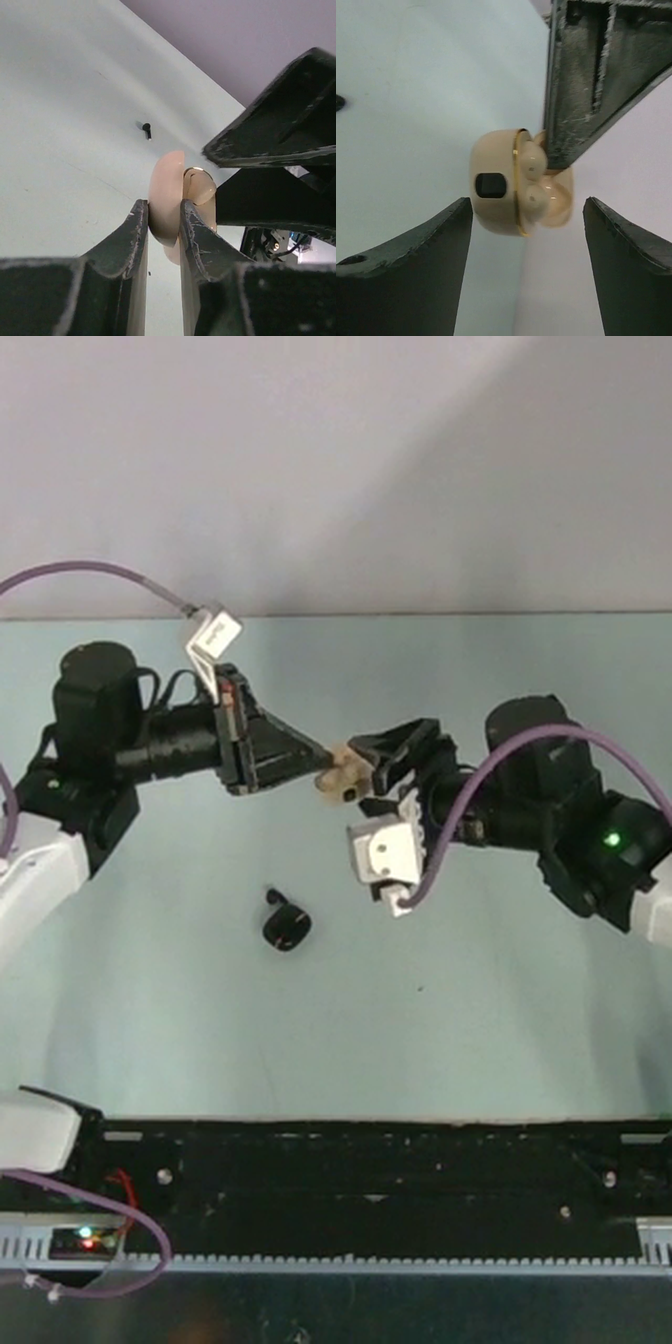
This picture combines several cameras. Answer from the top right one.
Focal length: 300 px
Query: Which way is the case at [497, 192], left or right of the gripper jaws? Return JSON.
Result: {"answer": "left"}
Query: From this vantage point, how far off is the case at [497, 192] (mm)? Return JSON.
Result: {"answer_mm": 142}
